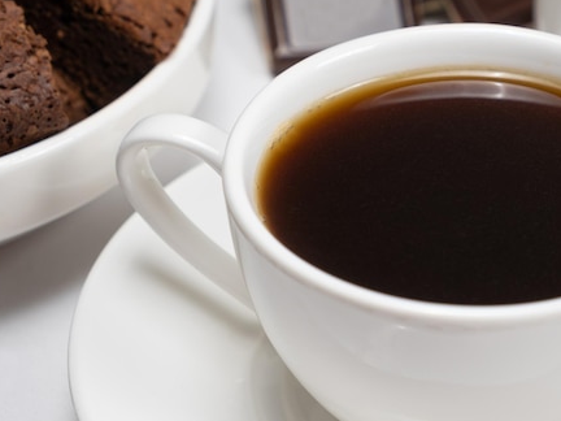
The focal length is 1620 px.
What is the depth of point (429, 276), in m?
0.27
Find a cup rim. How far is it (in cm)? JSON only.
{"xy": [468, 311], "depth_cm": 24.8}
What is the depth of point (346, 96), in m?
0.30
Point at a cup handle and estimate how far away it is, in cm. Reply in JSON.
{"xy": [164, 205], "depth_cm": 30.0}
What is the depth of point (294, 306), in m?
0.26
